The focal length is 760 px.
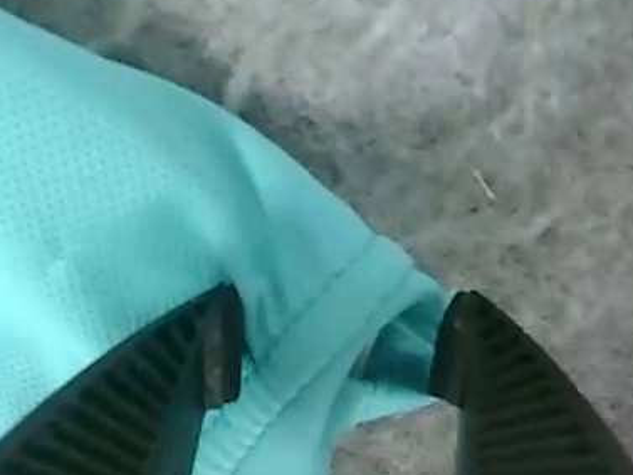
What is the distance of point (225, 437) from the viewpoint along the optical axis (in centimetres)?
13.4

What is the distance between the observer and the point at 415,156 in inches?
5.20

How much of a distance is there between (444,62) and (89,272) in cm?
6.8

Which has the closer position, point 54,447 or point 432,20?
point 54,447

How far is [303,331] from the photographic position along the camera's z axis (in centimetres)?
13.2

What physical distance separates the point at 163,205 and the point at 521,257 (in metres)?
0.066

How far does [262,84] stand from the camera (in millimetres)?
125

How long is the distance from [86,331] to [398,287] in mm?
54

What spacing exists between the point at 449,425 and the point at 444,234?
43 mm

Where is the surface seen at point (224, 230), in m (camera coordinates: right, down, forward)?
(-0.015, -0.001, 0.125)

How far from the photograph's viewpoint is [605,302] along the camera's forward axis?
0.147 m

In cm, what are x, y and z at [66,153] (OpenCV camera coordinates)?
(-3.9, -1.3, 11.7)

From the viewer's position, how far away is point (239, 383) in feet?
0.425

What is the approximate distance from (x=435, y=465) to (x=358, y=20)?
3.70 inches

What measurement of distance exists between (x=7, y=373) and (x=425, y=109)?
0.086 metres

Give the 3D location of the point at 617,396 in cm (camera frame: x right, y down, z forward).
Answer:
(5.9, 3.1, 15.7)

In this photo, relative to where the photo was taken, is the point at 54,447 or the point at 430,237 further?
the point at 430,237

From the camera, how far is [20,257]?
124 millimetres

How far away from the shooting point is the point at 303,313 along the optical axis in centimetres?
13.2

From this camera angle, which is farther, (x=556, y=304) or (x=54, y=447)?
(x=556, y=304)

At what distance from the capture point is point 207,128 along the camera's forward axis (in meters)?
0.120
